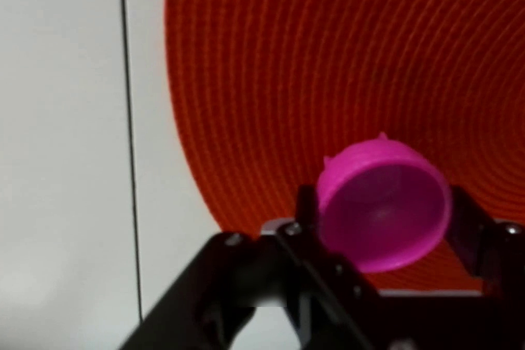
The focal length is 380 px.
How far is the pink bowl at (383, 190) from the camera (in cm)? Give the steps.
Real size ≈ 5.9 cm
Edge pixels: (357, 143), (405, 265)
Size in pixels = √((405 - 357)² + (265 - 143)²) = 131 px
Depth = focal length × real size / size in pixels = 380 × 5.9 / 131 = 17.1 cm
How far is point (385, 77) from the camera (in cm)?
15.5
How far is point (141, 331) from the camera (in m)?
0.081
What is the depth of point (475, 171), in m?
0.187
